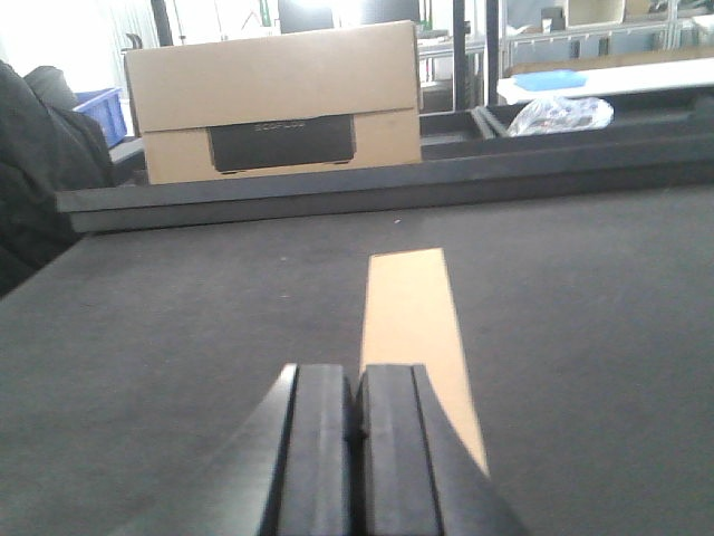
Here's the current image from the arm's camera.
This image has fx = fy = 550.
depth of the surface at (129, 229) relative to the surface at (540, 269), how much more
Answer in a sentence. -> It's 30.5 centimeters deeper.
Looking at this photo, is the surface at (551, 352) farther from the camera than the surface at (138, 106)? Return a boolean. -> False
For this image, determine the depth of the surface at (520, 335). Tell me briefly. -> Close to 57.2 centimeters.
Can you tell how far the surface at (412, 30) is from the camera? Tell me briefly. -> Estimated at 88.2 centimeters.
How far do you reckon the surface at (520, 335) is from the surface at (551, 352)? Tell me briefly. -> Estimated: 3.8 centimeters.
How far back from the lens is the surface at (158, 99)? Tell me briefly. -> Estimated at 92.6 centimeters.
